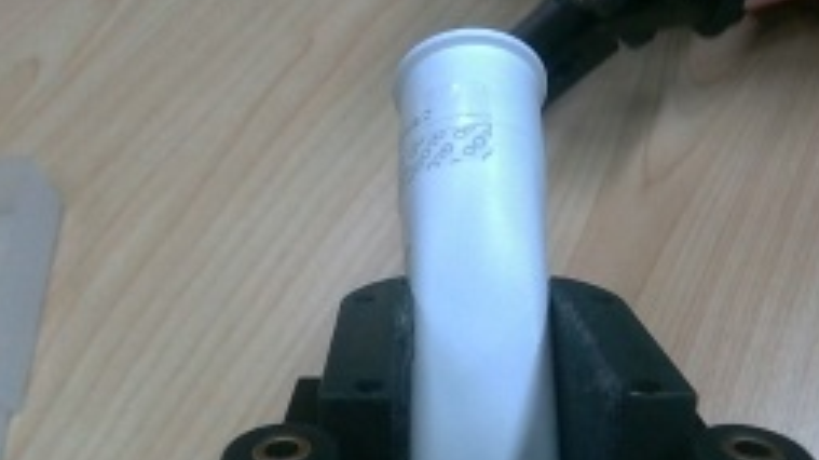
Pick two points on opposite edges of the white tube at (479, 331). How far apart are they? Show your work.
Physical span ~ 1.9 cm
Opposite edges: (417, 334), (549, 328)
Apparent span = sqrt((549 - 417)**2 + (334 - 328)**2) = 132 px
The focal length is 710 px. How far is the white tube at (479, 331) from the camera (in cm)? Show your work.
Distance from the camera = focal length * physical span / apparent span = 710 * 1.9 / 132 = 10.2 cm
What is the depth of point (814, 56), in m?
0.222
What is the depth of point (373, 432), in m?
0.078
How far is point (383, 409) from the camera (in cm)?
7.7
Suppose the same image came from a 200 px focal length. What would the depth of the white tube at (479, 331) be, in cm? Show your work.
Distance from the camera = focal length * physical span / apparent span = 200 * 1.9 / 132 = 2.9 cm
